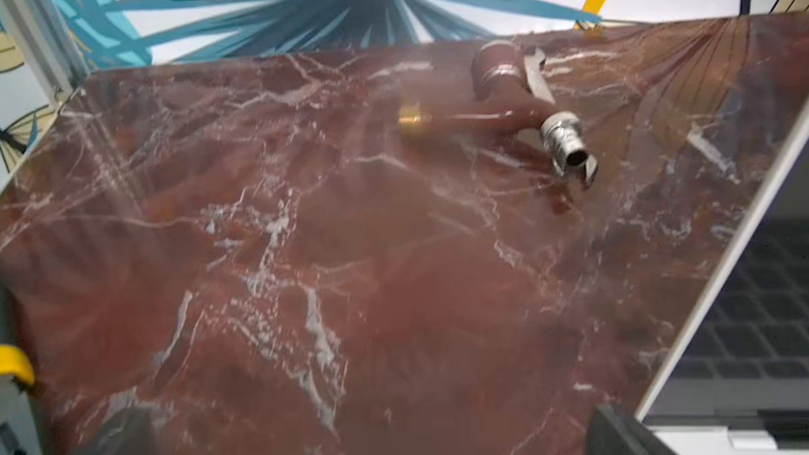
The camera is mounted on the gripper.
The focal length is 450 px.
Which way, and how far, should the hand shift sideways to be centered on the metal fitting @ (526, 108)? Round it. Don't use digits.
right by four inches

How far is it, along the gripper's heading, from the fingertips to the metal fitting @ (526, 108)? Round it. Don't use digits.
eight inches

